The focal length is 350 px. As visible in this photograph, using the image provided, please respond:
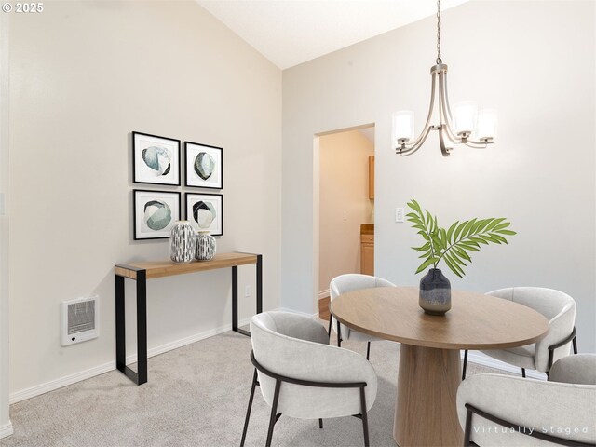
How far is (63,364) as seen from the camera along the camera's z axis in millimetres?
2297

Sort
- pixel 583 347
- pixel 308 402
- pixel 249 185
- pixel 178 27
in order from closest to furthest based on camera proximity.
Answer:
pixel 308 402, pixel 583 347, pixel 178 27, pixel 249 185

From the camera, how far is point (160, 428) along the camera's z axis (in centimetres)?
182

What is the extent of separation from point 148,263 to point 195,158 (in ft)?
3.24

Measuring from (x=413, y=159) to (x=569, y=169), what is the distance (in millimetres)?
1074

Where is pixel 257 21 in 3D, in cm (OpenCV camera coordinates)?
(-37, -187, 320)

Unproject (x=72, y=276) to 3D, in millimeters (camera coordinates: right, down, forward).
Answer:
(-1523, 355, 2330)

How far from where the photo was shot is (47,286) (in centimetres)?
222

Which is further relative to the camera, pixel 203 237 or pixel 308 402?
pixel 203 237

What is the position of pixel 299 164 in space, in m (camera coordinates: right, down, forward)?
(0.02, -0.65, 3.79)

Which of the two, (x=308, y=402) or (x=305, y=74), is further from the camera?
(x=305, y=74)

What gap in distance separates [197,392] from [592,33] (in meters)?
3.41

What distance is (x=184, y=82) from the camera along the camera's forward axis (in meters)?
2.97

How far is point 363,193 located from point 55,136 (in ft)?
13.4

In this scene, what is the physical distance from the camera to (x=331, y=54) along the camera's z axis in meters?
3.49

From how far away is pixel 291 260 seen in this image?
3867 millimetres

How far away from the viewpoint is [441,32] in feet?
9.23

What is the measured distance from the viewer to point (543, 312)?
1969 millimetres

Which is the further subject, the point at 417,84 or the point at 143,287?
the point at 417,84

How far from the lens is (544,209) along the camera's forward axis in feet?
7.87

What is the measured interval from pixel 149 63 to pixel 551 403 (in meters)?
3.13

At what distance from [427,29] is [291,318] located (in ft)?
8.62

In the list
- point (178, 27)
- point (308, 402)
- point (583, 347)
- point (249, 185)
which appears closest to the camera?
point (308, 402)
